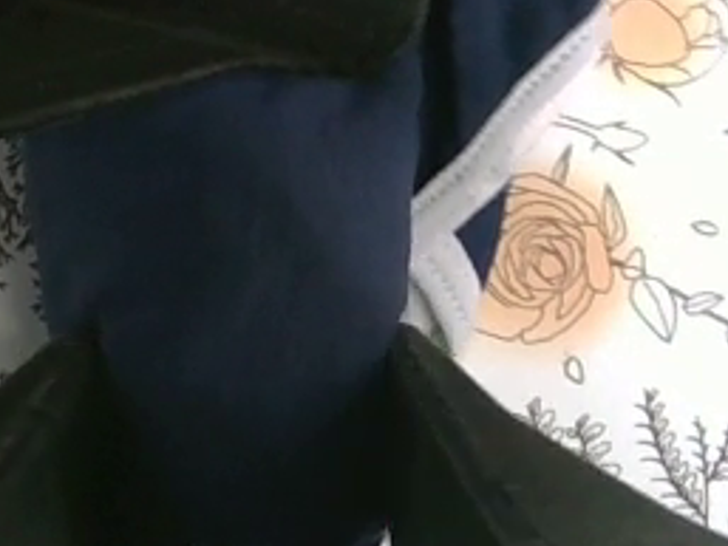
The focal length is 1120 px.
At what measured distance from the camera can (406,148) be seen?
0.142 m

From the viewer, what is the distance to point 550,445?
4.15 inches

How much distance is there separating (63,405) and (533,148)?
81mm

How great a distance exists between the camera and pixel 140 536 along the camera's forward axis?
0.475ft

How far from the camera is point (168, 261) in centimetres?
13.0

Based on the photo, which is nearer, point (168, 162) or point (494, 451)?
point (494, 451)

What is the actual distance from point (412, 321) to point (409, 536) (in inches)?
1.55

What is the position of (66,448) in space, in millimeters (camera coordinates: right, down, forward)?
(-33, 19, 121)

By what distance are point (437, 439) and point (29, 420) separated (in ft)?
0.131

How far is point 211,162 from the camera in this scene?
4.98 inches

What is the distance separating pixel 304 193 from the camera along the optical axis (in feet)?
0.430

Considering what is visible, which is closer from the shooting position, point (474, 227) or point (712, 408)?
point (474, 227)

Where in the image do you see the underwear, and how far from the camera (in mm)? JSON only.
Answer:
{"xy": [293, 185], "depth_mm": 130}

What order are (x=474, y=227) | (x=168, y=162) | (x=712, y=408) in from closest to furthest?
(x=168, y=162), (x=474, y=227), (x=712, y=408)

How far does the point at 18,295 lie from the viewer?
16.1 cm

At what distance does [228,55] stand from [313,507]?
5.6 cm

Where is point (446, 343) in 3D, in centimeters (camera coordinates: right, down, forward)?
(1.2, 1.0, 17.1)

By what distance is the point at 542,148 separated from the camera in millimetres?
169
